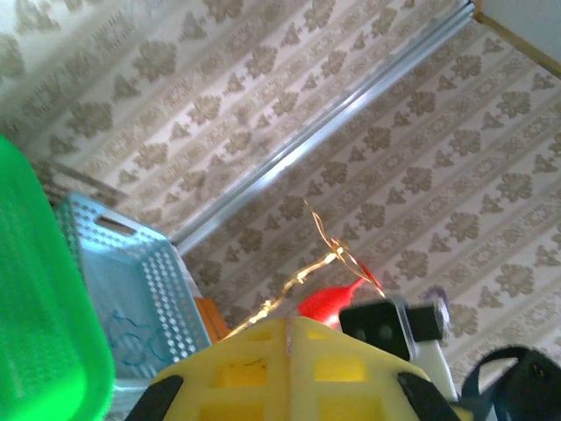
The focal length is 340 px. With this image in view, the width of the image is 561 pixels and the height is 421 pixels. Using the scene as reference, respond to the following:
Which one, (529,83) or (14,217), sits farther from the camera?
(529,83)

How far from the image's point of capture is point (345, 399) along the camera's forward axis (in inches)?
2.33

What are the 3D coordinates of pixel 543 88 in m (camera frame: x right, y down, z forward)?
(0.576, -0.272, 0.748)

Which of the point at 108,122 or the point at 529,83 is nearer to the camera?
the point at 108,122

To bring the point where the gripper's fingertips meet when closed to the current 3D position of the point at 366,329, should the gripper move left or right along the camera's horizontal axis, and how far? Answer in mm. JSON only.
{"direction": "right", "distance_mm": 50}

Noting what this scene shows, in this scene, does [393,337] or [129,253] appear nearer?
[393,337]

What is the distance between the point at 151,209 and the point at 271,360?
0.760 meters

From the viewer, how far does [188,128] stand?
64.7 cm

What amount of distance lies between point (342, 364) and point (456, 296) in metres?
0.734

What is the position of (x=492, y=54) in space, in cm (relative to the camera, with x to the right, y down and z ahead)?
(49.4, -37.0, 79.9)

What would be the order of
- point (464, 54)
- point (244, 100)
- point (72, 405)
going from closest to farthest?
point (72, 405), point (244, 100), point (464, 54)

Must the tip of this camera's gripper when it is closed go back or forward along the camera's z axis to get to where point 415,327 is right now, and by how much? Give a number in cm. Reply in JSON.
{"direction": "forward", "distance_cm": 11.0}

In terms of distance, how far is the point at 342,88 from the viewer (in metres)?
0.828

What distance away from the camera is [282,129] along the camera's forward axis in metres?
0.821

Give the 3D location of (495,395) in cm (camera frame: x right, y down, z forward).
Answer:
(14.2, 12.3, 22.5)

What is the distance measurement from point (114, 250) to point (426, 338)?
0.543m

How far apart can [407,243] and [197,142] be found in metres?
0.500

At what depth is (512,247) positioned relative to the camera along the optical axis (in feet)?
2.275

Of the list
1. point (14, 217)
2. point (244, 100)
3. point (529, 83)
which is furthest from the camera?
point (529, 83)

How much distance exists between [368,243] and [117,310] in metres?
0.528

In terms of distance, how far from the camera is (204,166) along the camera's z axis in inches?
29.91

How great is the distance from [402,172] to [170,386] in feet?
2.646

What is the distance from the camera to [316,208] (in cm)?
84.1

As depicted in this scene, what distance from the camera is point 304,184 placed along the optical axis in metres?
0.865

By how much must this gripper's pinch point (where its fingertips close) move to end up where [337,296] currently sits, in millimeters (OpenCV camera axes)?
(111, 144, 625)

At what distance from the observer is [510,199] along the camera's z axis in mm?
716

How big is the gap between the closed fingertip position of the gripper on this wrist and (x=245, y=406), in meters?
0.035
